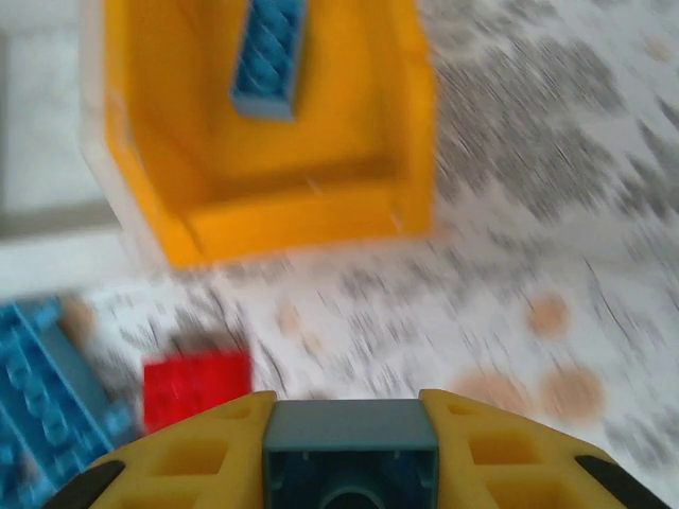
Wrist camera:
[request] Of the two, the spot at 630,450 and the light-blue brick @ 350,425, which one is farther back?
[reply] The spot at 630,450
[request] Of the two, the spot at 505,485 and the spot at 614,222, which one is farther back?
[reply] The spot at 614,222
[request] Of the two, the spot at 570,101 and the spot at 173,186, which one is farther back?
[reply] The spot at 570,101
[request] Find the distance between the spot at 463,64 and the camera.
[reply] 233 mm
[request] I want to know how far the spot at 181,347 is from the camera.
[reply] 214 mm
[request] Please give distance of the light-blue brick @ 350,425 from the spot at 505,485.
[reply] 30 mm
